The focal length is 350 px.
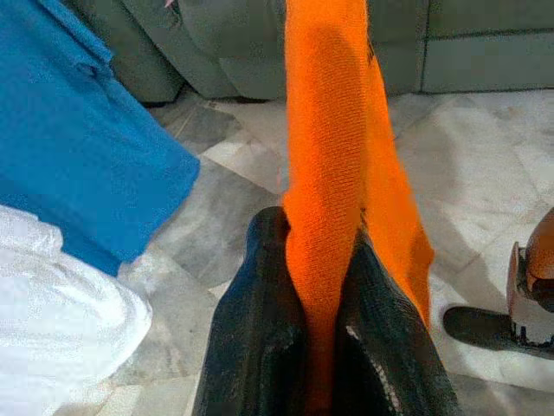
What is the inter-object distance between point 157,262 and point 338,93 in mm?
946

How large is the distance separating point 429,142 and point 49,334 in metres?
0.943

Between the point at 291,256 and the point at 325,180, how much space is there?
0.050 ft

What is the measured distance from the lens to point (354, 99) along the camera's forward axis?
6.5 cm

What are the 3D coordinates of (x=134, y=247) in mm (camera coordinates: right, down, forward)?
(-379, 104, 912)

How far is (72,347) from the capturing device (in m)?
0.673

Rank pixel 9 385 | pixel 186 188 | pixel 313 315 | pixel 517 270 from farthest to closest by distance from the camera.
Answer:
pixel 186 188, pixel 9 385, pixel 517 270, pixel 313 315

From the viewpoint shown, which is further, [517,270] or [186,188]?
[186,188]

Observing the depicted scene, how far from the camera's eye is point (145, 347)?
0.823 meters

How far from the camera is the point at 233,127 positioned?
3.662 feet

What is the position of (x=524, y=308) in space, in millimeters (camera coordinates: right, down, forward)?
(300, 124, 425)

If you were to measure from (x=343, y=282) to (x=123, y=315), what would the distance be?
78.7 cm

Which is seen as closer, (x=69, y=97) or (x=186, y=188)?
(x=69, y=97)

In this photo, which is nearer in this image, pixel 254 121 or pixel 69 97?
pixel 69 97

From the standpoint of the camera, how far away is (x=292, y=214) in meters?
0.067

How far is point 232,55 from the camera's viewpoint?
912 mm

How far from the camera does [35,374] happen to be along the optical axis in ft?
2.137

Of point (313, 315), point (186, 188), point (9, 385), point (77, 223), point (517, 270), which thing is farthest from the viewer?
point (186, 188)

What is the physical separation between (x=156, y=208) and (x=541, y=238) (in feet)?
2.659

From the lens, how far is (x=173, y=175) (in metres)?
0.918

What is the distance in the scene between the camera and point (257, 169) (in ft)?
3.267

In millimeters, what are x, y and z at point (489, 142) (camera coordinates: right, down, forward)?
(520, -161, 858)

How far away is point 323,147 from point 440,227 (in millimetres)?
798
